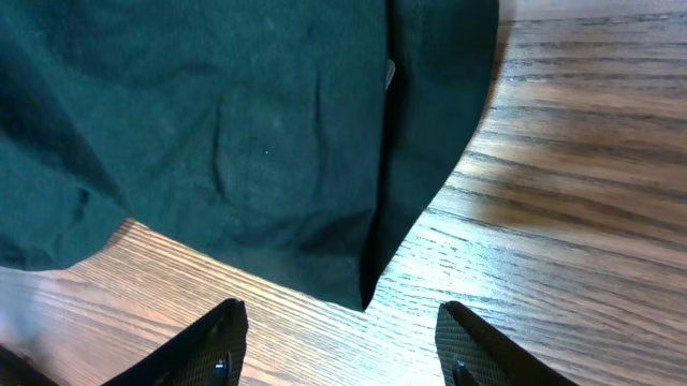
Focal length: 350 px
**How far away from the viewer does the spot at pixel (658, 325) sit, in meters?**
Roughly 0.102 meters.

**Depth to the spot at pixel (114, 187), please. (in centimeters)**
Depth: 19.2 centimeters.

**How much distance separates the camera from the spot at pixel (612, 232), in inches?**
Close to 3.9 inches.

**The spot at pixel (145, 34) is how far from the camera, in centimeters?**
14.4 centimeters from the camera.

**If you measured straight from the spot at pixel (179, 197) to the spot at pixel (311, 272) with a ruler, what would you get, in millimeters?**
Just about 77 millimeters.

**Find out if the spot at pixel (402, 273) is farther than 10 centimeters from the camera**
Yes

